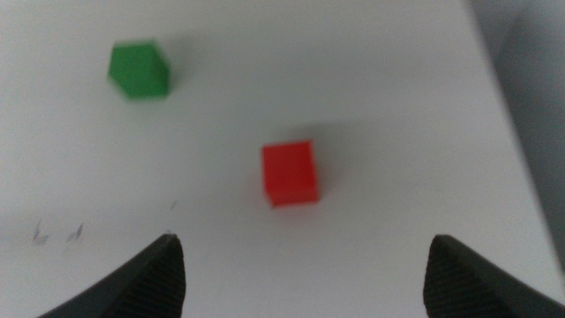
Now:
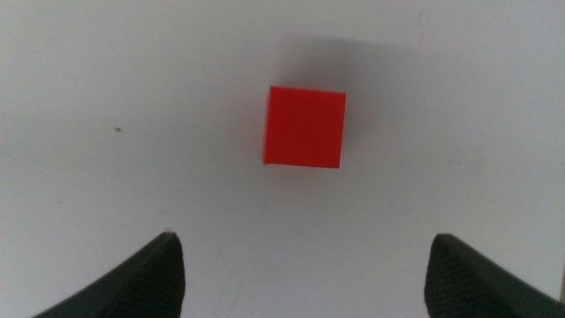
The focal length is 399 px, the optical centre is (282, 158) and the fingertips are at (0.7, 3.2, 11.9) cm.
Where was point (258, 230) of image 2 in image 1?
[277, 259]
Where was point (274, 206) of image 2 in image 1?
[286, 238]
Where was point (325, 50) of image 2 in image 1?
[301, 131]
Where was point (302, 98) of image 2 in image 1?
[282, 147]
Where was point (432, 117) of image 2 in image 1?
[389, 158]
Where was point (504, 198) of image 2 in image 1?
[471, 204]
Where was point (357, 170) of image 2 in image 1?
[344, 203]
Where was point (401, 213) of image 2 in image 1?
[388, 229]
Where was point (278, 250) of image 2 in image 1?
[295, 273]
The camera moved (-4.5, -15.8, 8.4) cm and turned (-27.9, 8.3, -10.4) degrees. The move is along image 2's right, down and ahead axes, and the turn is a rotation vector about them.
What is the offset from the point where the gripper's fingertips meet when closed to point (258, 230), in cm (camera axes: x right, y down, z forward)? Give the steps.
In image 1: (277, 259)
Lens distortion: small
Without the rotation = (277, 259) rotated by (27.9, -8.3, 10.4) degrees = (217, 53)
Parallax in y = 53 - 230 = -177 px
Pixels from centre = 53 - 158 = -105 px
Depth = (focal length * move down - pixels from centre * move ahead) / parallax = (399 * (-15.8) - (-105) * 8.4) / (-177) = (-6304.2 - (-882)) / (-177) = -5422.2 / (-177) = 30.6 cm
Right of the camera = (x - centre x) * depth / focal length = (258 - 282) * 30.6 / 399 = -1.8 cm
Down from the camera = (y - centre y) * depth / focal length = (230 - 158) * 30.6 / 399 = 5.5 cm
From the fingertips = (right, down, depth) - fingertips = (-1.8, 5.5, 30.6) - (0.7, 3.2, 11.9) = (-2.5, 2.3, 18.7) cm
Would the fingertips close on that exact spot? no
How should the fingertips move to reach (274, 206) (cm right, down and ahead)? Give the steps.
In image 1: (286, 238)
Lens distortion: small
Without the rotation = (286, 238) rotated by (27.9, -8.3, 10.4) degrees = (230, 34)
Parallax in y = 34 - 206 = -172 px
Pixels from centre = 34 - 158 = -124 px
Depth = (focal length * move down - pixels from centre * move ahead) / parallax = (399 * (-15.8) - (-124) * 8.4) / (-172) = (-6304.2 - (-1041.6)) / (-172) = -5262.6 / (-172) = 30.6 cm
Right of the camera = (x - centre x) * depth / focal length = (274 - 282) * 30.6 / 399 = -0.6 cm
Down from the camera = (y - centre y) * depth / focal length = (206 - 158) * 30.6 / 399 = 3.7 cm
From the fingertips = (right, down, depth) - fingertips = (-0.6, 3.7, 30.6) - (0.7, 3.2, 11.9) = (-1.3, 0.5, 18.7) cm
Would the fingertips close on that exact spot? no
